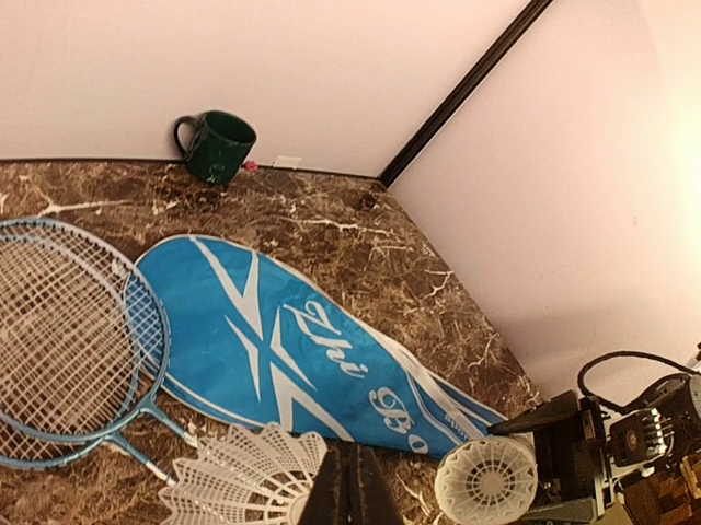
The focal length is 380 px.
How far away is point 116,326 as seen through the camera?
0.307 meters

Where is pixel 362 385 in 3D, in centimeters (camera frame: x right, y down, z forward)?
(2.4, 14.1, 42.2)

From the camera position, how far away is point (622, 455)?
191 millimetres

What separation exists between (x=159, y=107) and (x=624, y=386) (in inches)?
41.32

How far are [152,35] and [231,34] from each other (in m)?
0.112

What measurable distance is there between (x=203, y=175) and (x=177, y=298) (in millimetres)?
231

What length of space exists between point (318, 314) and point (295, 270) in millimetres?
65

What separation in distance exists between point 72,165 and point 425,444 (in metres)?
0.579

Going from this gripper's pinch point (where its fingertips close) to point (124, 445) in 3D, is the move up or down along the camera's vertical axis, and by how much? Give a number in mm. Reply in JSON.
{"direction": "down", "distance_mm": 96}

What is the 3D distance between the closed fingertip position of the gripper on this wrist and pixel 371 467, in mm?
15

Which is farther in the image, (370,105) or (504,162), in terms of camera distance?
(504,162)

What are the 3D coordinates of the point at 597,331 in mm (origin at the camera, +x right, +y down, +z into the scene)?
(573, 151, 698)

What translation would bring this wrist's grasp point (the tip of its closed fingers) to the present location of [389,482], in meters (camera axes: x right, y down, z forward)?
(0.053, 0.196, 0.286)

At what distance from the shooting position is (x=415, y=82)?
746mm

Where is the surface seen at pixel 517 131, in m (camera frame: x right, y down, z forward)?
(0.411, -0.309, 0.776)

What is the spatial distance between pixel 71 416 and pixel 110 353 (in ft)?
0.229

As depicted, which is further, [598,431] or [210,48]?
[210,48]

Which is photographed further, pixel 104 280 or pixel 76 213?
pixel 76 213

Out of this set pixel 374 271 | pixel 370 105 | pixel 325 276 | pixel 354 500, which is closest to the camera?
pixel 354 500

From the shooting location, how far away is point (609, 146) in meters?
0.639

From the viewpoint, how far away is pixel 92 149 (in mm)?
436

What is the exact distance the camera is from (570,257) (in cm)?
73.1

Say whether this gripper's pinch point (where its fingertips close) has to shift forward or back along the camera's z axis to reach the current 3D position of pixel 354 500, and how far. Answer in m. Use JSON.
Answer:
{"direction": "back", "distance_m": 0.022}

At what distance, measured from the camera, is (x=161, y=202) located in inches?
17.96

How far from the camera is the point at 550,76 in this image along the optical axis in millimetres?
699

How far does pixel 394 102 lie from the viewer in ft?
2.506

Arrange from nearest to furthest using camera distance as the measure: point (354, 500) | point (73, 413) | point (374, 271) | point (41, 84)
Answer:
point (354, 500), point (73, 413), point (41, 84), point (374, 271)
